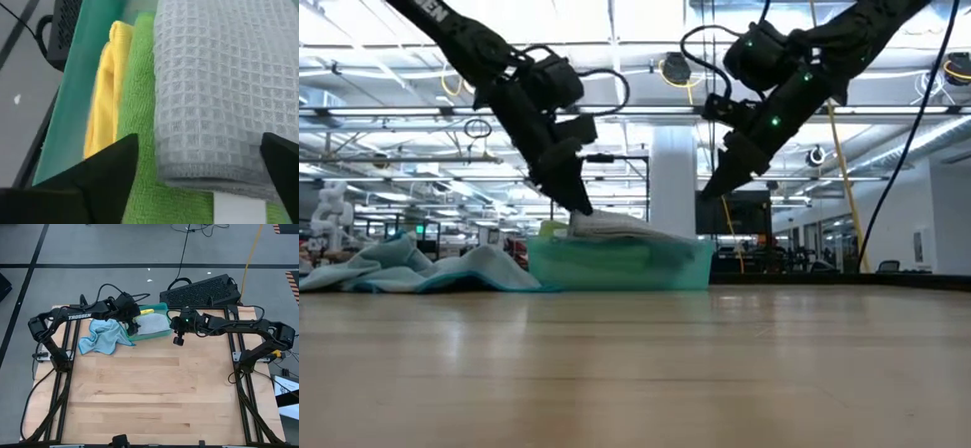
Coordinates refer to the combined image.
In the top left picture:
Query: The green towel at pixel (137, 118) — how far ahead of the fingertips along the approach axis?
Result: 1.5 cm more.
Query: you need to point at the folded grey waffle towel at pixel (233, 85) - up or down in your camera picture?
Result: Up, in the camera frame.
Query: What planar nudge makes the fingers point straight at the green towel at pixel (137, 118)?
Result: Go 3.5 cm left and 0.8 cm up.
